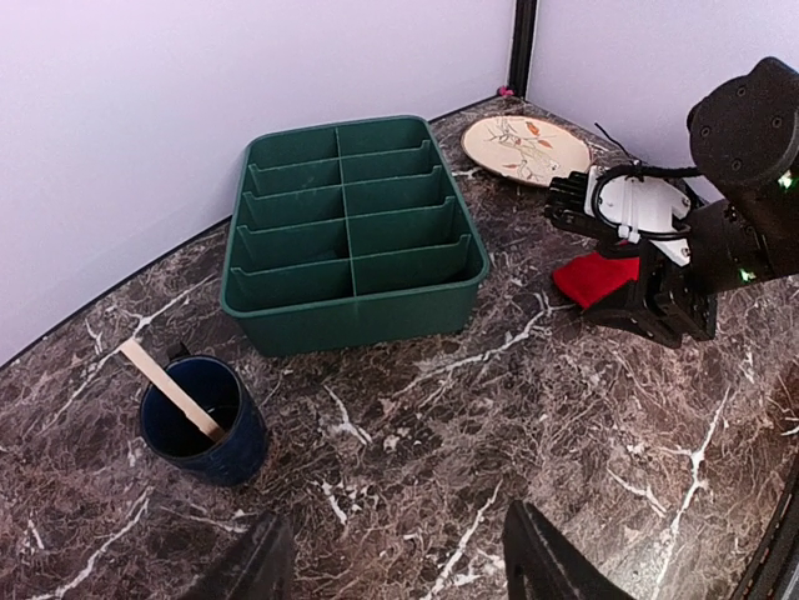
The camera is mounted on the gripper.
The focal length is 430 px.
Question: Which one is closer up, the wooden stick or the patterned plate? Answer in a sentence.
Answer: The wooden stick is closest.

Question: Does the green compartment tray fit in 10 cm of space side to side?
Answer: no

Question: Need to know the nearer one: the dark blue cup or the green compartment tray. Tell me briefly.
Answer: The dark blue cup, by the look of it.

Question: Taking depth into account, what's the distance between the dark blue cup at pixel 231,461 and the patterned plate at pixel 528,150? Tell me briefly.
Answer: Just about 57.8 cm.

